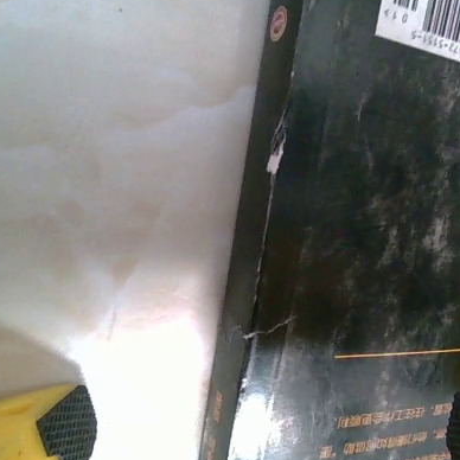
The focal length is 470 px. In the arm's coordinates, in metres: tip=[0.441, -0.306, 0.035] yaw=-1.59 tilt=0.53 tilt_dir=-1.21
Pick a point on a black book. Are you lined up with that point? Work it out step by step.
Black book: pixel (428, 238)
Going straight down, the gripper lands at: (266, 408)
Offset right in the image: about 0.038 m
Offset up in the image: about 0.032 m
Image right, in the arm's axes = (cos(yaw), sin(yaw)) = (cos(-1.59), sin(-1.59)) = (-0.019, -1.000)
Image up, in the arm's axes = (-sin(yaw), cos(yaw)) = (1.000, -0.019)
Move = offset right * image right + offset up * image up = 0.038 * (-0.019, -1.000) + 0.032 * (1.000, -0.019) = (0.031, -0.039) m
New position = tip + move = (0.441, -0.306) + (0.031, -0.039) = (0.472, -0.345) m
Length of the move = sqrt(0.031^2 + (-0.039)^2) = 0.050 m
Lined up (within 0.02 m)? 0.050 >= 0.02, so no
